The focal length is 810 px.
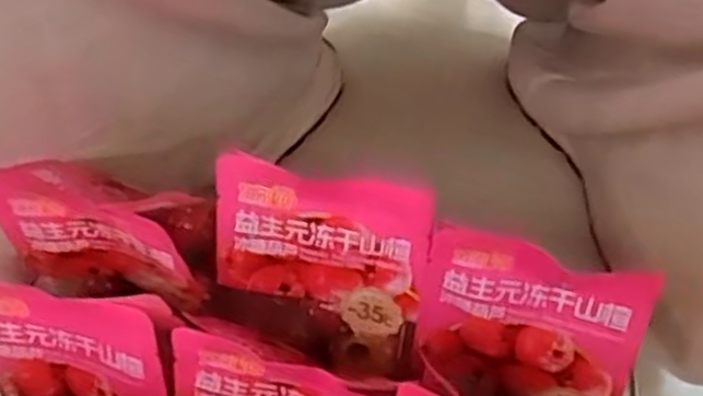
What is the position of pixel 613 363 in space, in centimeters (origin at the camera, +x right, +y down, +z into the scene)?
(9.4, 6.0, 29.1)

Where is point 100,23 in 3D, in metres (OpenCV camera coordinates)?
(-0.090, -0.063, 0.291)

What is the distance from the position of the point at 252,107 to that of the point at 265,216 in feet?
0.536

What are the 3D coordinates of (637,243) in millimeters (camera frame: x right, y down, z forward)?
(146, 23, 412)

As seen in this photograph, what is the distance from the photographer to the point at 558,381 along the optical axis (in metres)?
0.305

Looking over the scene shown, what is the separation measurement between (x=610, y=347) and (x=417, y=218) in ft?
0.273

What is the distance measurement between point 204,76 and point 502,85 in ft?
0.913

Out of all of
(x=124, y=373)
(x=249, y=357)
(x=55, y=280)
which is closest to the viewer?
(x=249, y=357)

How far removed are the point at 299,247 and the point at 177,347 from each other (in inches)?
2.63

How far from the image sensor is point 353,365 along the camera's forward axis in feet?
1.099

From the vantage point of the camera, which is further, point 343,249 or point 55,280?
point 55,280

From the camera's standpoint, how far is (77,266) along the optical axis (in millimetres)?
327

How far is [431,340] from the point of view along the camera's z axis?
31.3 cm

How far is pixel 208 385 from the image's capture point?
0.269 m

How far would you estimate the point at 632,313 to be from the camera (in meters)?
0.282

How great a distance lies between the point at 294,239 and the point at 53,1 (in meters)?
0.117

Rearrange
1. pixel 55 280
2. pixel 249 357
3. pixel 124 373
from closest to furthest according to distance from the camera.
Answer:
1. pixel 249 357
2. pixel 124 373
3. pixel 55 280

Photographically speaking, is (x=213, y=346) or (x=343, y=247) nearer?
(x=213, y=346)

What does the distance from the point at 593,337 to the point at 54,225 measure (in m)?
0.203

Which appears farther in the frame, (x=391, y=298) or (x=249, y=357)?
(x=391, y=298)

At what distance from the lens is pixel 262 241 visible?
0.307 metres

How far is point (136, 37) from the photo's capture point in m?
0.315

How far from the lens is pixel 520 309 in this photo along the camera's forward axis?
29.4cm
